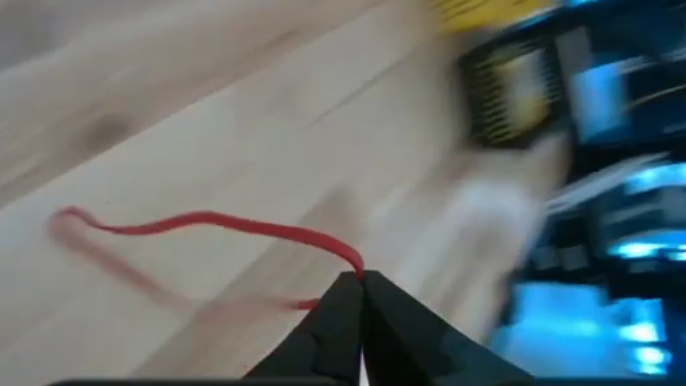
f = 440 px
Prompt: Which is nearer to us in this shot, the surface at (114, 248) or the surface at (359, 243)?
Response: The surface at (114, 248)

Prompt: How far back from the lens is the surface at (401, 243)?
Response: 34.0 cm

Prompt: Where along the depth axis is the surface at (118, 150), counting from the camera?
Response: 19.0 cm

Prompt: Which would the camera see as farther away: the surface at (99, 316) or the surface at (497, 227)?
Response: The surface at (497, 227)

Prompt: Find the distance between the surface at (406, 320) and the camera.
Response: 7.6 cm

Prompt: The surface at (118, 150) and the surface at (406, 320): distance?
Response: 16.5 cm

